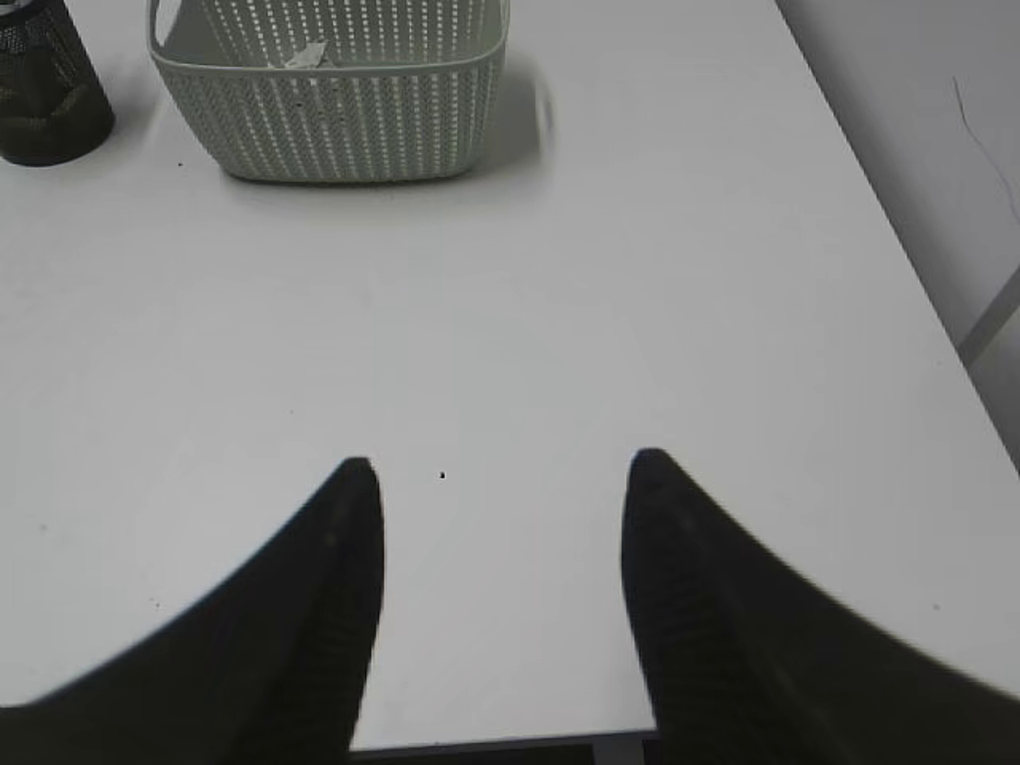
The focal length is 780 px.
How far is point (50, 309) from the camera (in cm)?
43.3
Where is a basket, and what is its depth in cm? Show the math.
Position in the image: (337, 88)
Opposite edges: (169, 92), (498, 92)
Size in pixels = 498 − 169 = 329 px
Actual size ≈ 18.4 cm
Depth = focal length × actual size / size in pixels = 780 × 18.4 / 329 = 43.6 cm
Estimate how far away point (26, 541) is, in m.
0.35
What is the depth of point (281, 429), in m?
0.39
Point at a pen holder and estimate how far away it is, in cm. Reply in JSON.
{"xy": [40, 82], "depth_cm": 47.8}
